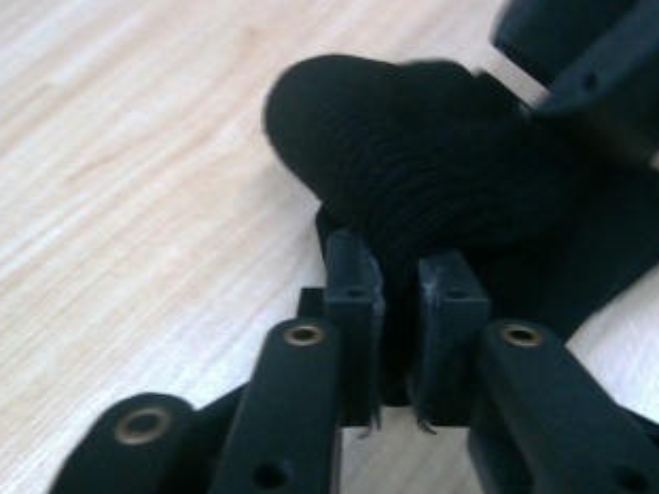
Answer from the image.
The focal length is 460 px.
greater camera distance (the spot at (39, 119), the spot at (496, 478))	spot at (39, 119)
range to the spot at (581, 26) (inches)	3.3
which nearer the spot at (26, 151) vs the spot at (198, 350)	spot at (198, 350)
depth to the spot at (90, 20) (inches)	9.1
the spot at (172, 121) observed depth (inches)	7.2
